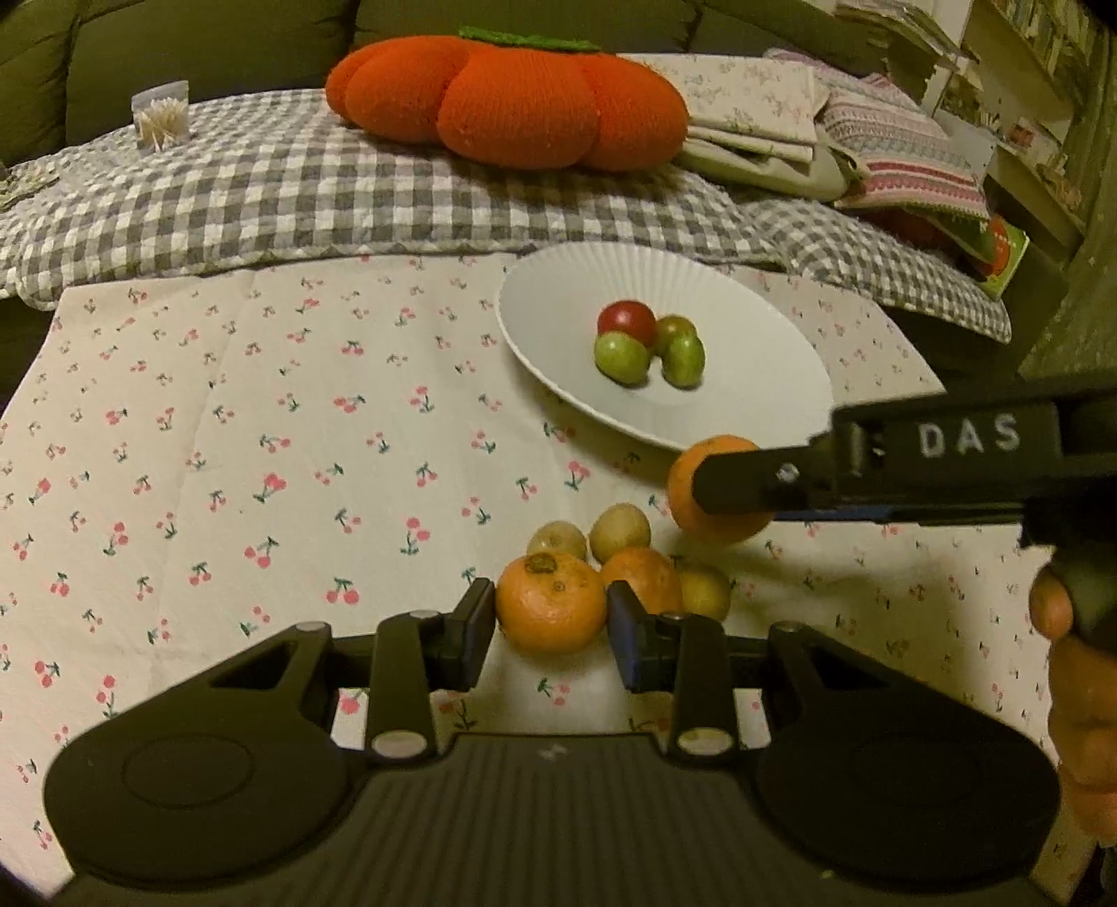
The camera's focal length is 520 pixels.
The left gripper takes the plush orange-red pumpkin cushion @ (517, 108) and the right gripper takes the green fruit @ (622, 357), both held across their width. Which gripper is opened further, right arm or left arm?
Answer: left arm
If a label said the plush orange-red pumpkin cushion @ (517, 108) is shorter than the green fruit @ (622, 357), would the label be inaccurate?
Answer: yes
